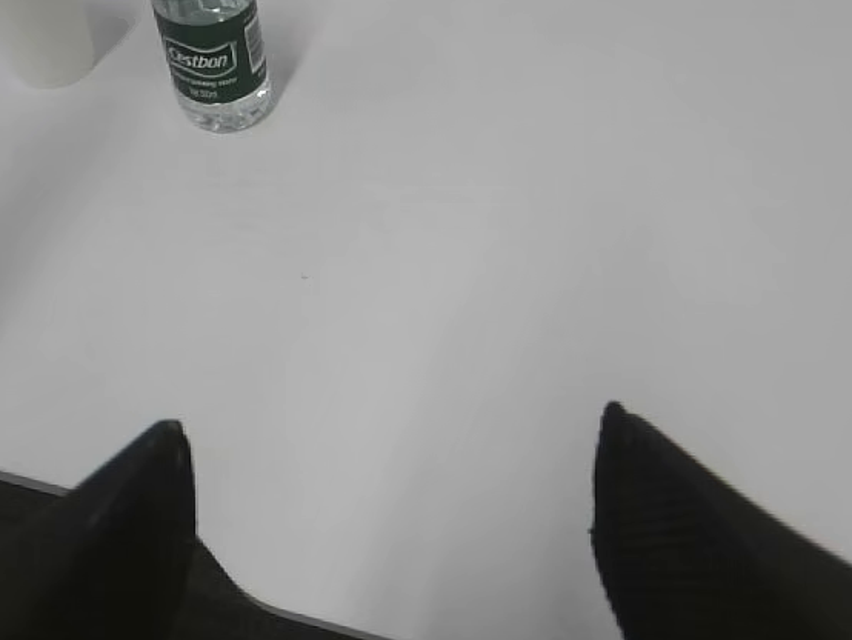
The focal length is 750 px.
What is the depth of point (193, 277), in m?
0.409
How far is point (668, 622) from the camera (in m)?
0.095
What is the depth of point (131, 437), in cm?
35.7
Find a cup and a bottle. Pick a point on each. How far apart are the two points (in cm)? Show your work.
Cup: pixel (39, 31), depth ≈ 46.0 cm
Bottle: pixel (211, 46), depth ≈ 42.1 cm
Difference in the image plane ≈ 11.6 cm
Depth difference = 46.0 − 42.1 = 3.9 cm
Distance = √(difference in the image plane² + depth difference²) = √(11.6² + 3.9²) = 12.2 cm
